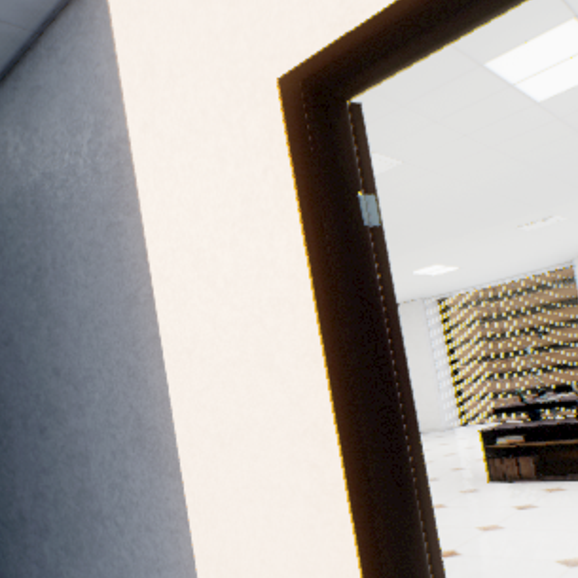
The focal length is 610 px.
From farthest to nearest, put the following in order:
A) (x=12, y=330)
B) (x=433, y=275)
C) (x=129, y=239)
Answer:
(x=433, y=275) → (x=12, y=330) → (x=129, y=239)

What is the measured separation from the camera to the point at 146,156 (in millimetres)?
2354

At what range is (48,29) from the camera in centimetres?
279

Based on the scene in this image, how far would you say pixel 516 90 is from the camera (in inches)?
187

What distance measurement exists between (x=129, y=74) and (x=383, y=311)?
53.3 inches

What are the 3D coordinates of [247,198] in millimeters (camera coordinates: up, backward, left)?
(284, -2049, 152)

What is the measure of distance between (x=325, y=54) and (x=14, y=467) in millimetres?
2465

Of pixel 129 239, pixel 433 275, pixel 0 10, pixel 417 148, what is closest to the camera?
pixel 129 239

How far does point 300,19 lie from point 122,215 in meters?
0.96

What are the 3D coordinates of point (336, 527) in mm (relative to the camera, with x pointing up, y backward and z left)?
(-714, -1786, -136)

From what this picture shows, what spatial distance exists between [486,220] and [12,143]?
6.56 meters

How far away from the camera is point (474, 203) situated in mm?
7464

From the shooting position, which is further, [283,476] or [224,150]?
[224,150]

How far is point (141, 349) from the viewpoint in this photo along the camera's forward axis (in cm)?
234

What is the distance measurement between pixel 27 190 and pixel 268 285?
159 cm

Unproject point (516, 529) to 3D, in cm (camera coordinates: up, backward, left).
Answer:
(-177, -462, -161)

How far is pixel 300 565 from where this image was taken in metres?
1.85

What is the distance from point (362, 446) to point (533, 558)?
2.78 m

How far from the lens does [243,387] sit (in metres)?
2.02

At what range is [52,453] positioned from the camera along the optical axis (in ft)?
8.94

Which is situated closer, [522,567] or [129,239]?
[129,239]

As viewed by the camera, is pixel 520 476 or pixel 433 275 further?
pixel 433 275

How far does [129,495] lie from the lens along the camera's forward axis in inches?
92.9
